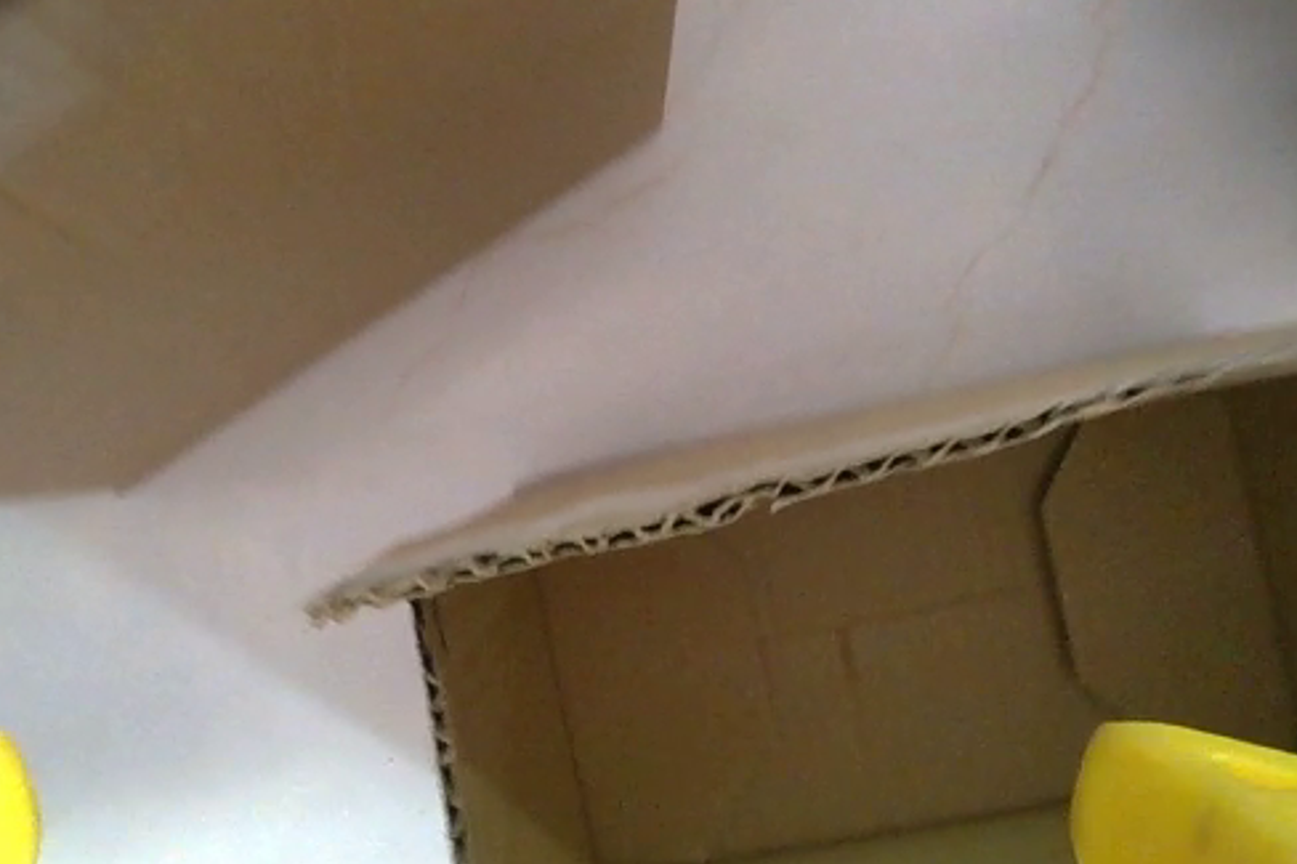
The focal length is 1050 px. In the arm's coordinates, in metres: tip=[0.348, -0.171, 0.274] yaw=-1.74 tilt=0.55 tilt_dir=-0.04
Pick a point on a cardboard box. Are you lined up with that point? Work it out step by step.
Cardboard box: pixel (333, 25)
Spot straight below the gripper: (608, 572)
Error right in the picture ~ -0.040 m
Error up in the picture ~ 0.104 m
Picture right, in the arm's axes = (cos(yaw), sin(yaw)) = (cos(-1.74), sin(-1.74)) = (-0.168, -0.986)
Picture up, in the arm's axes = (-sin(yaw), cos(yaw)) = (0.986, -0.168)
Move = error right * picture right + error up * picture up = -0.040 * (-0.168, -0.986) + 0.104 * (0.986, -0.168) = (0.109, 0.022) m
New position = tip + move = (0.348, -0.171) + (0.109, 0.022) = (0.457, -0.149) m
Distance to move = sqrt(0.109**2 + 0.022**2) = 0.111 m
Lined up (within 0.02 m)? 0.111 >= 0.02, so no
